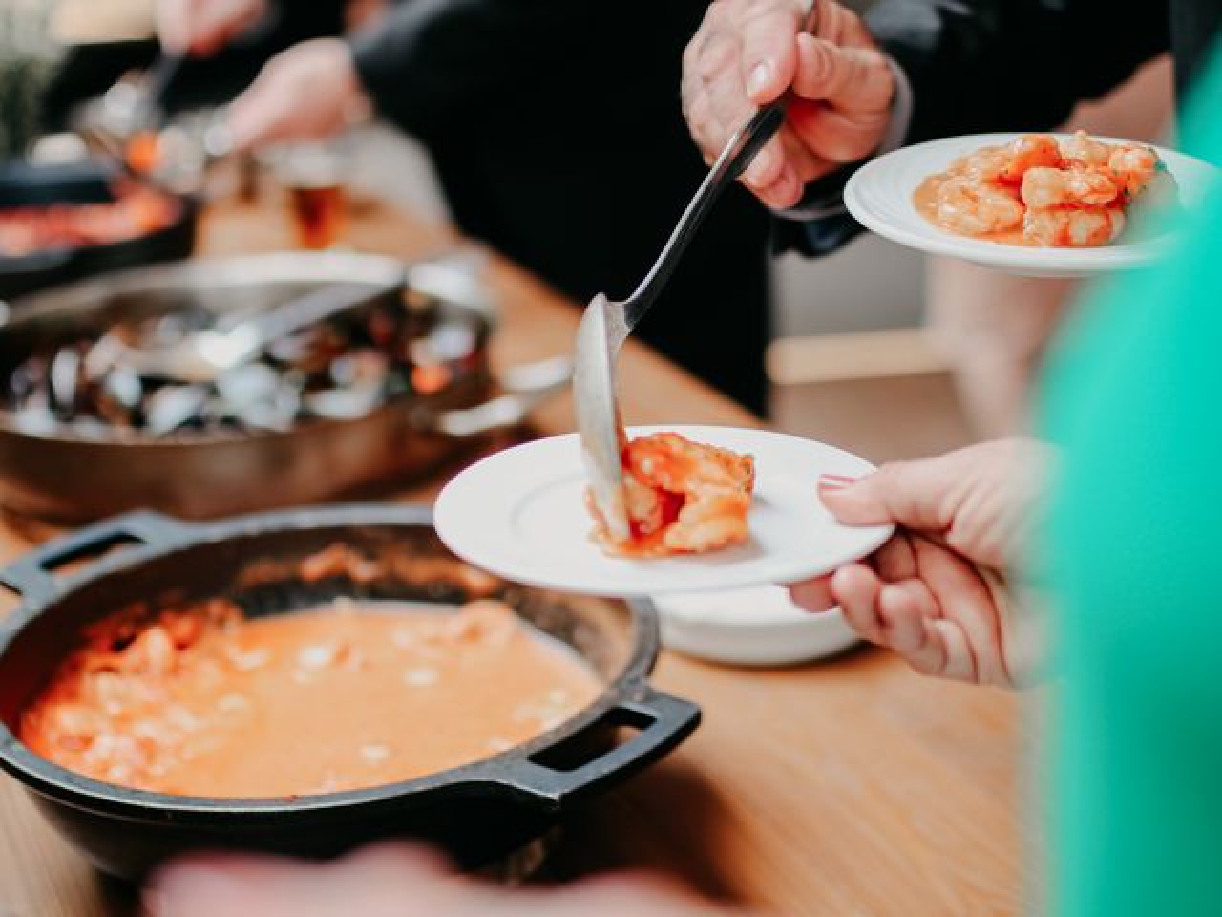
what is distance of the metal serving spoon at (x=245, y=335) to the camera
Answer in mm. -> 1546mm.
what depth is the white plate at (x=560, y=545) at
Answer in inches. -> 31.9in.
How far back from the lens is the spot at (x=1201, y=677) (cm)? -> 62.0cm.
